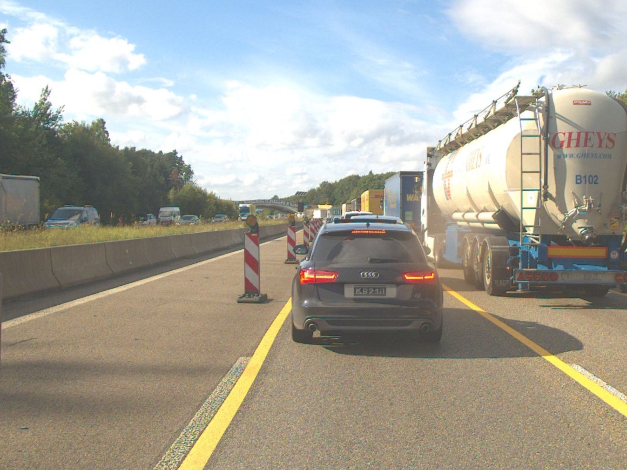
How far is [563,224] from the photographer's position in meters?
12.9

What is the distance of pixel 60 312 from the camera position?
12256 millimetres

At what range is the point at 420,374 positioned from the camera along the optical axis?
7.37 meters

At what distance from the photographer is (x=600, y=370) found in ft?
24.7

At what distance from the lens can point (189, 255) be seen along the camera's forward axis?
27.9 metres

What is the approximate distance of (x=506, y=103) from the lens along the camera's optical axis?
13497mm

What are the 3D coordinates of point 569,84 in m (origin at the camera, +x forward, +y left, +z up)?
(13.41, -4.69, 2.63)

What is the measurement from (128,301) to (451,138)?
10.7 metres

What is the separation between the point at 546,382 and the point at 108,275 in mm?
13814

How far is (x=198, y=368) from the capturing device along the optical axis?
762cm

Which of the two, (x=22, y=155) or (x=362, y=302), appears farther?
(x=22, y=155)

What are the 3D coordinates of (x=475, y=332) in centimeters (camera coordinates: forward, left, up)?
(1008, -220, -127)

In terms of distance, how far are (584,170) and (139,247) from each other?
45.2 ft

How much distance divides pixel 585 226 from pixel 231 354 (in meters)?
7.17

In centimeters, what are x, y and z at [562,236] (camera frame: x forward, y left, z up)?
(1428, -482, -3)

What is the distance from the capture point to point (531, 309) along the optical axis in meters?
12.8

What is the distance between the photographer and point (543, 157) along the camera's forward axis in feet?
41.9

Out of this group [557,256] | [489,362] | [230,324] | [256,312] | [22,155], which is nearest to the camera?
[489,362]

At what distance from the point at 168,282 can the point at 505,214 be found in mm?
7903

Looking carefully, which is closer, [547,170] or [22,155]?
[547,170]

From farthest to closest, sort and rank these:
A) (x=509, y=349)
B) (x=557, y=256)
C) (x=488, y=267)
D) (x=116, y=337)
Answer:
(x=488, y=267), (x=557, y=256), (x=116, y=337), (x=509, y=349)

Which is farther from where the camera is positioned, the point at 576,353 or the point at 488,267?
the point at 488,267

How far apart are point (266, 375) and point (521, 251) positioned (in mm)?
8960
